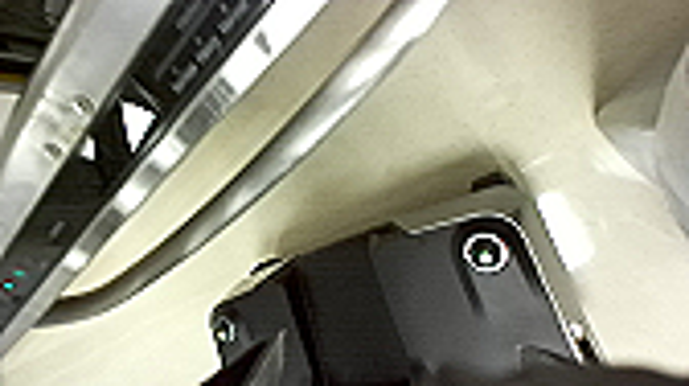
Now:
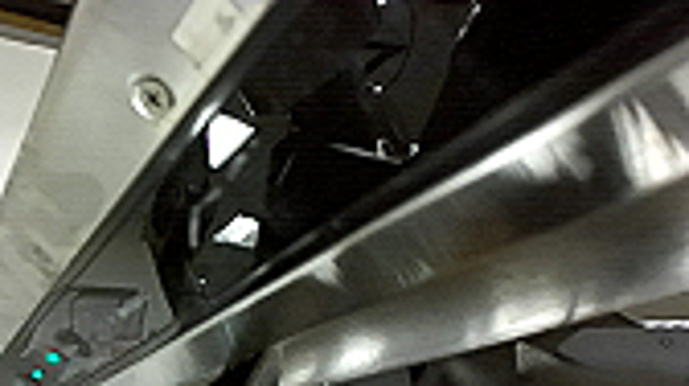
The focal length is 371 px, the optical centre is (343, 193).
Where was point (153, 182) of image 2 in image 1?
[57, 173]
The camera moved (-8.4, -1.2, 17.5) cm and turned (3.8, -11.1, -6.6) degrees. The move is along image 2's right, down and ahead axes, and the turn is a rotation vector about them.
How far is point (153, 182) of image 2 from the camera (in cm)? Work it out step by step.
Match in image 1: (57, 173)
Lens distortion: small
Without the rotation = (57, 173) rotated by (-3.8, 11.1, 6.6) degrees = (161, 173)
Disparity in y = 173 − 182 = -9 px, too small to triangulate
Estimated depth ≈ 12.6 cm
